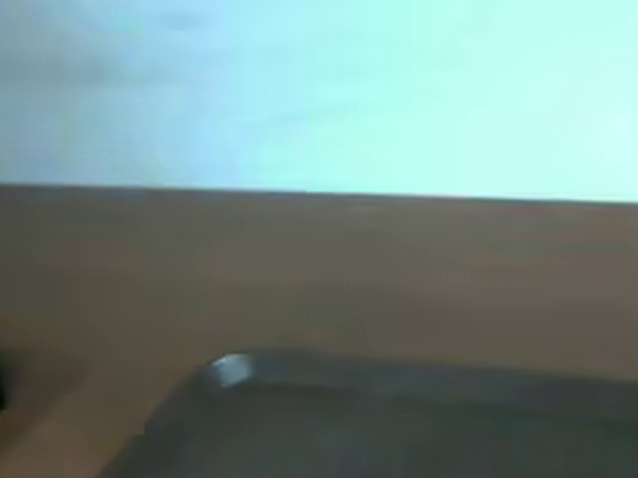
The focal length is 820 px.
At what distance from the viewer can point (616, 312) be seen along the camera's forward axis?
0.52m

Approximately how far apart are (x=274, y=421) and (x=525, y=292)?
19.5cm

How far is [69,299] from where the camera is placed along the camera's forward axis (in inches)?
28.46

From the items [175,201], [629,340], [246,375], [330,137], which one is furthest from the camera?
[175,201]

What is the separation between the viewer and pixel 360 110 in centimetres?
72.2

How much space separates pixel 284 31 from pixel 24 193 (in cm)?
40.1

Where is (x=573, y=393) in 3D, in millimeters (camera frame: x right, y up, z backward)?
(148, -90, -460)

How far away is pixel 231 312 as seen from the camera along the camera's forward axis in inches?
25.38

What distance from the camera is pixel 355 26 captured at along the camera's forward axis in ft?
2.24

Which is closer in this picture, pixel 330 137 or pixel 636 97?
pixel 636 97

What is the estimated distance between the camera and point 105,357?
630mm

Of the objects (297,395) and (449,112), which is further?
(449,112)

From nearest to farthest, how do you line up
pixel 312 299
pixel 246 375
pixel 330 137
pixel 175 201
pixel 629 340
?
pixel 629 340 < pixel 246 375 < pixel 312 299 < pixel 330 137 < pixel 175 201

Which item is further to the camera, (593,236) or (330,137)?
(330,137)

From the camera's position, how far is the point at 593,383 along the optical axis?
18.01 inches

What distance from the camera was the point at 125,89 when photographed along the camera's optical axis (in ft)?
2.76

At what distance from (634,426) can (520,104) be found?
0.987ft

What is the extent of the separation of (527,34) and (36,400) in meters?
0.44

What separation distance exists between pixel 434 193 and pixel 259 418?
0.968 feet

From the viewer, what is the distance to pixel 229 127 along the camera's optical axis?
80.4cm

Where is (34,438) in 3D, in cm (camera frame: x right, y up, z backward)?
(-17.8, -12.8, -56.4)

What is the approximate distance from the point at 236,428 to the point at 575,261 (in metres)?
0.27

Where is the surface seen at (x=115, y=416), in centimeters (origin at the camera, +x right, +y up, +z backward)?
(-12.9, -11.5, -56.4)
